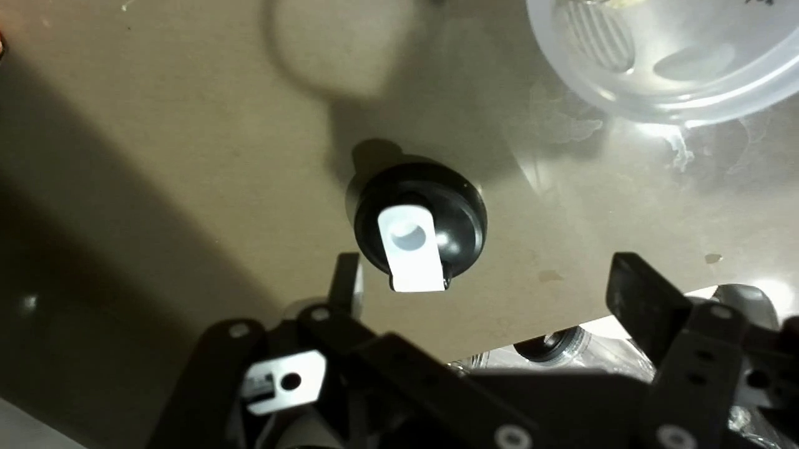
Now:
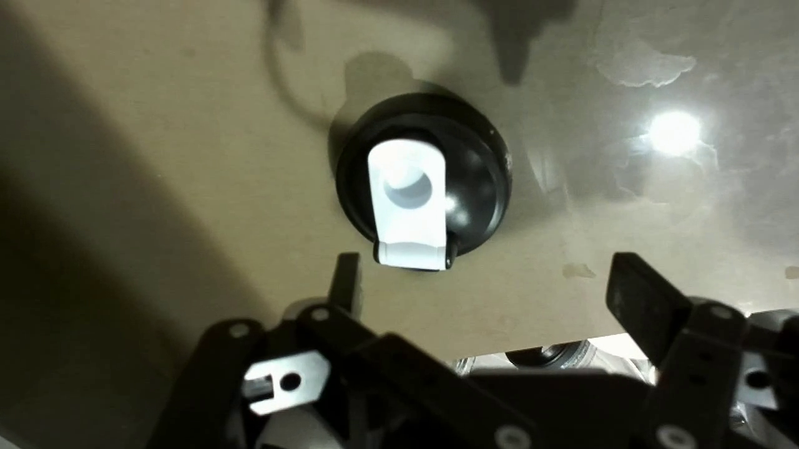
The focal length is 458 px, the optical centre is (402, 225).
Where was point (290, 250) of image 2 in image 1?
[323, 285]
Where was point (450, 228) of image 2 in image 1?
[445, 258]
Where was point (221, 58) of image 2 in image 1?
[260, 153]
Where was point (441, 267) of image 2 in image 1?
[441, 288]
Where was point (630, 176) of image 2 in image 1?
[574, 203]
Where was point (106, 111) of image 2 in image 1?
[173, 199]
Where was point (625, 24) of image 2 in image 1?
[547, 103]
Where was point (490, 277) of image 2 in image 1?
[484, 289]
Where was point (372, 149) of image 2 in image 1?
[380, 214]
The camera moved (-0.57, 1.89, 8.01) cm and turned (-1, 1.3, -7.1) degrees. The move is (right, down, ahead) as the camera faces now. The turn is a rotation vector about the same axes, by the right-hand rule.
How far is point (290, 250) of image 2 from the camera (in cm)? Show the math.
In image 1: (323, 285)
Lens distortion: small
With the camera's turn undone = (323, 285) rotated by (1, -1.3, 7.1) degrees = (306, 266)
Shift in x = 306 - 290 = 16 px
Pixels from centre = 306 - 402 = -96 px
Depth = (focal length × move right - pixels from centre × move ahead) / shift = (458 × (-0.57) - (-96) × 8.01) / 16 = (-261.06 - (-768.96)) / 16 = 507.9 / 16 = 31.7 cm
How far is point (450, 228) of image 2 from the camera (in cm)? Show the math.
In image 1: (445, 258)
Lens distortion: small
With the camera's turn undone = (445, 258) rotated by (1, -1.3, 7.1) degrees = (431, 254)
Shift in y = 254 - 228 = 26 px
Pixels from centre = 254 - 225 = 29 px
Depth = (focal length × move down - pixels from centre × move ahead) / shift = (458 × 1.89 - 29 × 8.01) / 26 = (865.62 - 232.29) / 26 = 633.33 / 26 = 24.4 cm
